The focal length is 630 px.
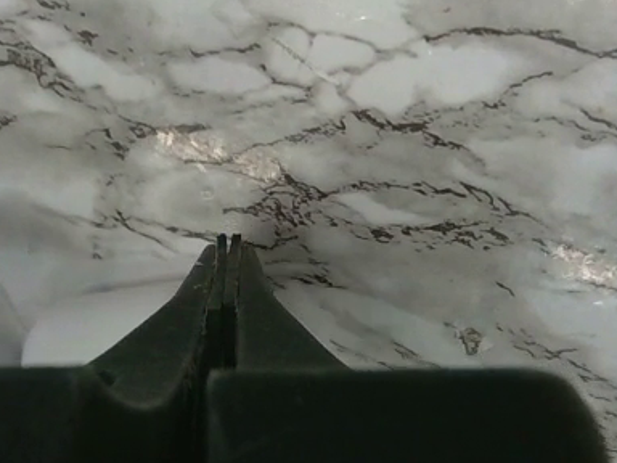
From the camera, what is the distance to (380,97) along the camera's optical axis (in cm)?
13.9

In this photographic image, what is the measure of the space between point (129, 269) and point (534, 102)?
0.358ft

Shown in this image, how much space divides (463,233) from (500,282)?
0.014 meters

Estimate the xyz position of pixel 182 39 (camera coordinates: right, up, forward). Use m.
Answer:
(-0.030, 0.045, 0.143)

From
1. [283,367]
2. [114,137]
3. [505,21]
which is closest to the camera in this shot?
[283,367]

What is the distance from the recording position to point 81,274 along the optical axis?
0.572 ft

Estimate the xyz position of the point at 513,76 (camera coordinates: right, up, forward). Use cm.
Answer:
(4.2, 3.2, 13.1)

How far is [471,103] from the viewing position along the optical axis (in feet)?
0.443

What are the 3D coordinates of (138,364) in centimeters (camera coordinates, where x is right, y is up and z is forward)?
(-2.2, -1.7, 8.1)

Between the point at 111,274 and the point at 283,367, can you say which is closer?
the point at 283,367

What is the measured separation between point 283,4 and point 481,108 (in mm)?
48

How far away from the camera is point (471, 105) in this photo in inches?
5.32

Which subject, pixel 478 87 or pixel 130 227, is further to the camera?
pixel 130 227

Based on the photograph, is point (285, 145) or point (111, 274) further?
point (111, 274)

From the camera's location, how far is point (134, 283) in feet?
0.563

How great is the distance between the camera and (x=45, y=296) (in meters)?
0.180

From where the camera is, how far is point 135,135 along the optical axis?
155 mm

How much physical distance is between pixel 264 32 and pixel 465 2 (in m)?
0.043

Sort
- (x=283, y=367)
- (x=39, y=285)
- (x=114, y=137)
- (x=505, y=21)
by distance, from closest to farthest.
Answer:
1. (x=283, y=367)
2. (x=505, y=21)
3. (x=114, y=137)
4. (x=39, y=285)

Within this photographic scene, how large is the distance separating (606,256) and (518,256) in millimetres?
18

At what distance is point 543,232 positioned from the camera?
142 millimetres

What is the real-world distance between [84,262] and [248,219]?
51 millimetres

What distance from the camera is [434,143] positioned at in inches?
5.51
